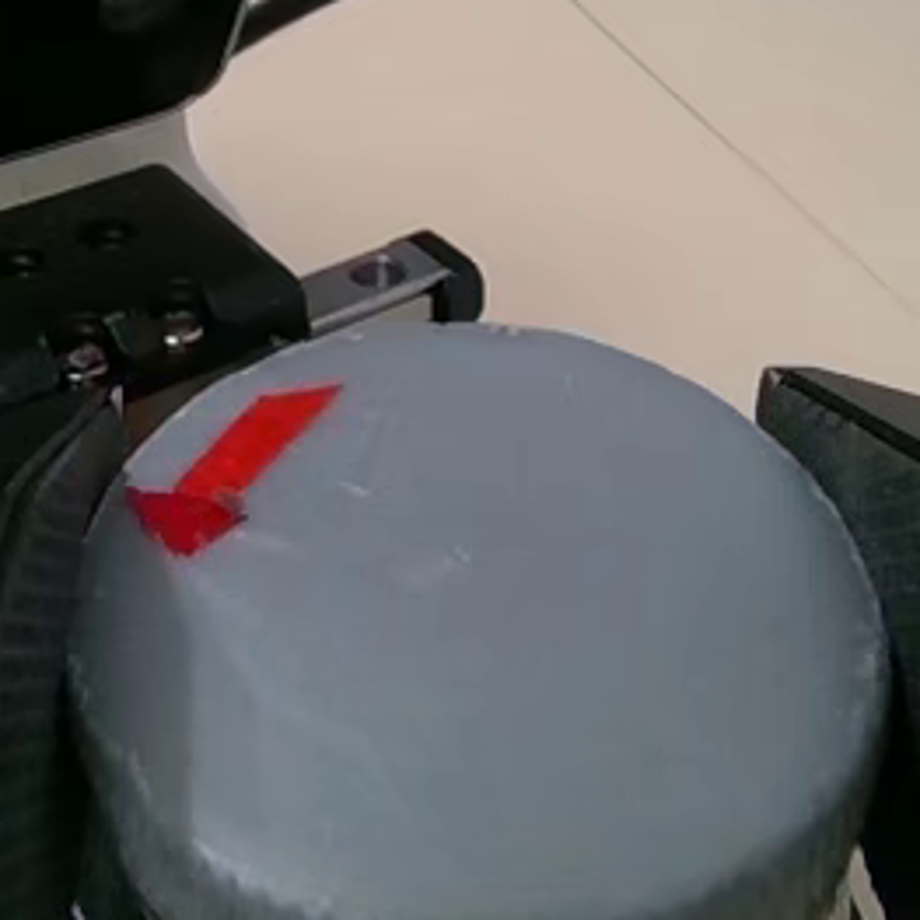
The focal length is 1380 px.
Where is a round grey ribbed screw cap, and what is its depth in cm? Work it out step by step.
Pixel: (466, 673)
Edges: (75, 689), (883, 689)
Size in pixels = 883 - 75 = 808 px
True size: about 4.4 cm
Depth = focal length * true size / size in pixels = 1380 * 4.4 / 808 = 7.5 cm
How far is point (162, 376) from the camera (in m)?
0.124
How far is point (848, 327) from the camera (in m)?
0.373
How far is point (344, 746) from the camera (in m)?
0.070
